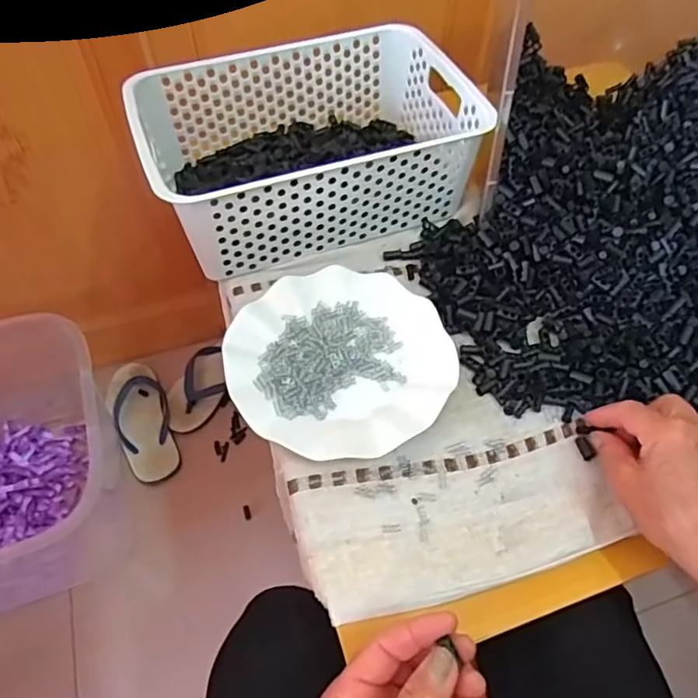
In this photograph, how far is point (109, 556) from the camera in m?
0.874

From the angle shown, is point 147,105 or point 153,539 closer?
point 147,105

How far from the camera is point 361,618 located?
38.1cm

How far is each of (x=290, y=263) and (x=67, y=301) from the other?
515 millimetres

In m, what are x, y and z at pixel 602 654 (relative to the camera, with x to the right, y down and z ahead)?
(0.178, 0.215, 0.405)

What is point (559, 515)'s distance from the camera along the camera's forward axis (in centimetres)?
42.1

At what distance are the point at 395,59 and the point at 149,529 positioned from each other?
76.1 cm

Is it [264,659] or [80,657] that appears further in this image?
[80,657]

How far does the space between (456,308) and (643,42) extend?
18.06 inches

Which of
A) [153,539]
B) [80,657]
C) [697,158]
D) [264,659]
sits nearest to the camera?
[264,659]

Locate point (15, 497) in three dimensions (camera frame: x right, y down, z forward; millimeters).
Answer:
(-512, 227, 882)

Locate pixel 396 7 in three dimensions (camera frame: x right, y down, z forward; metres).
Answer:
(0.061, -0.444, 0.746)

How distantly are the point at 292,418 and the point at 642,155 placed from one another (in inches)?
15.97

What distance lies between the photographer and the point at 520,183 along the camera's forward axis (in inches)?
20.40

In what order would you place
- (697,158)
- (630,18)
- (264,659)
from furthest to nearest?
(630,18)
(697,158)
(264,659)

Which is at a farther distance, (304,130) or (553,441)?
(304,130)

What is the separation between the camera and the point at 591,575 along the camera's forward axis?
15.97 inches

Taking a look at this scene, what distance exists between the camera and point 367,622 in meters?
0.380

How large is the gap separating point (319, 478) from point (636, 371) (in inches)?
10.67

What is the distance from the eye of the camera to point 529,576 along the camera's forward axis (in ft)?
1.337

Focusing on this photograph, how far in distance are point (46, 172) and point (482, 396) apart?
615mm

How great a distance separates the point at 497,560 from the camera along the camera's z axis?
1.327 ft

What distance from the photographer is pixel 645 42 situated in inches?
26.97
